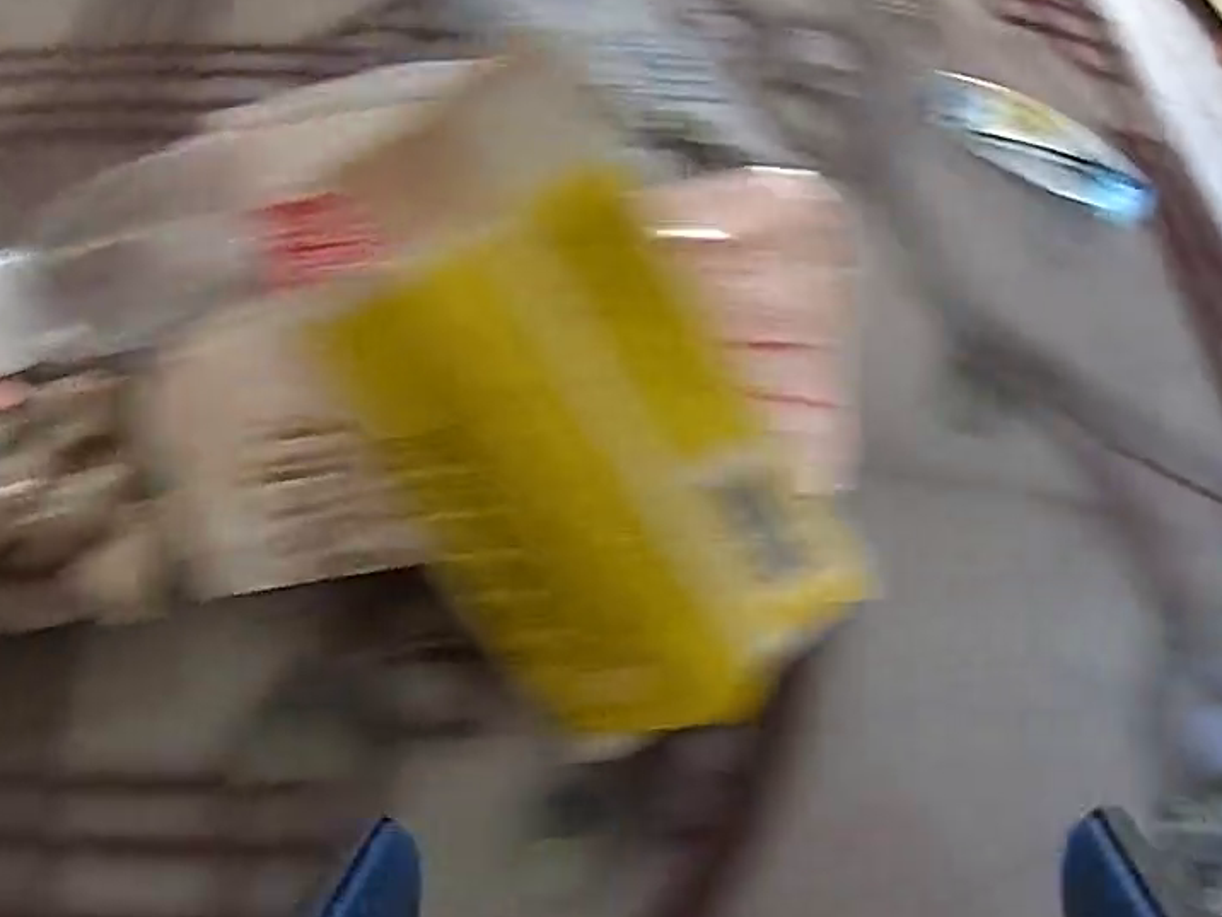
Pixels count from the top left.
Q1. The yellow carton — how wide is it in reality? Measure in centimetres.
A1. 7.0 centimetres.

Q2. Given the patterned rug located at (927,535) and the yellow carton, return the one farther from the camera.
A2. The patterned rug.

